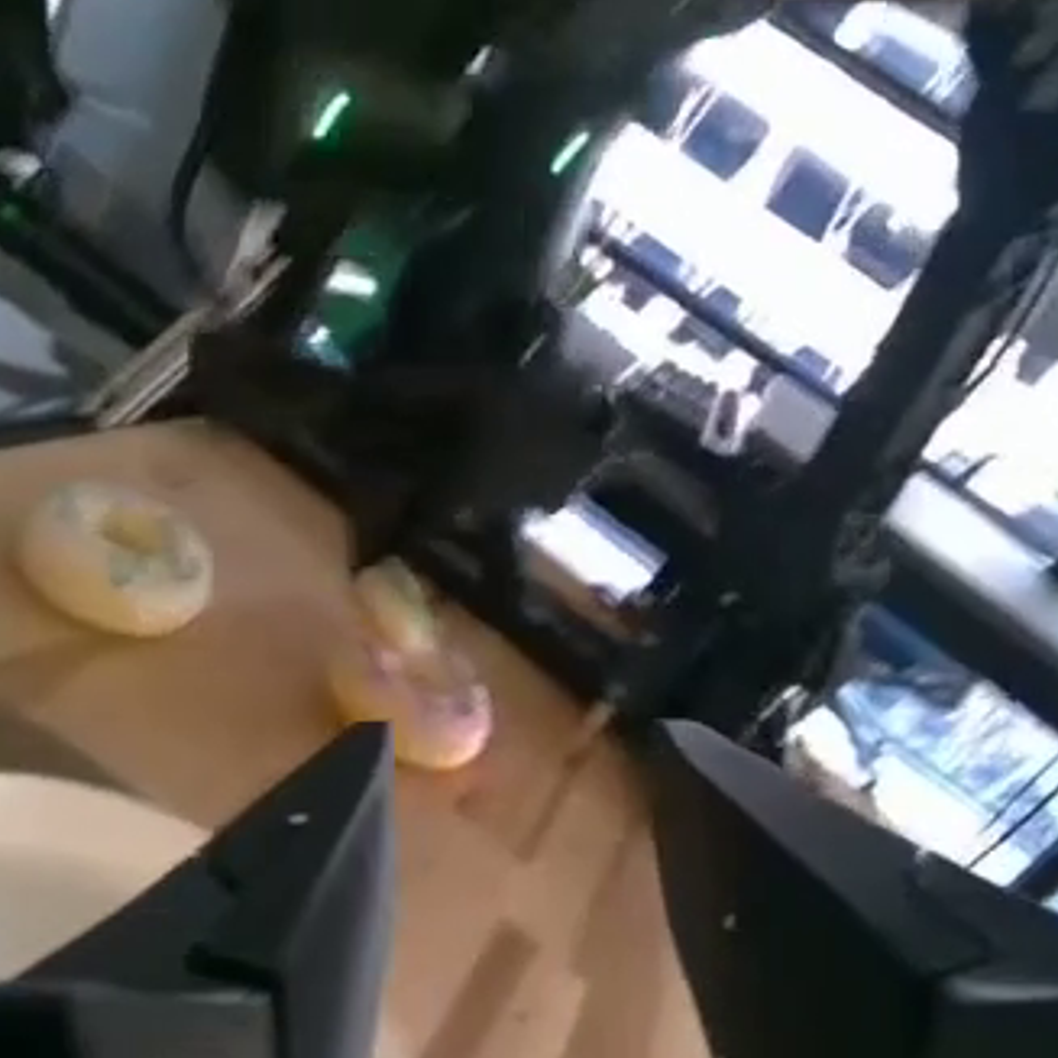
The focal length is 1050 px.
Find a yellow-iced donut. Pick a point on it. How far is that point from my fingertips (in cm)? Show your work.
Where the fingertips would meet: at (543, 759), depth ≈ 10.9 cm
Yellow-iced donut: at (114, 561), depth ≈ 42.8 cm
Ahead = object depth - fingertip depth = 42.8 - 10.9 = 31.9 cm
Right of the fingertips ≈ -14.4 cm
Down from the fingertips ≈ -2.7 cm
Distance = √(ahead² + right² + down²) = √(31.9² + (-14.4)² + (-2.7)²) = 35.1 cm
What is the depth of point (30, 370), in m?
2.27
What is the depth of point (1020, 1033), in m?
0.05
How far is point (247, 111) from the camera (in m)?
0.32
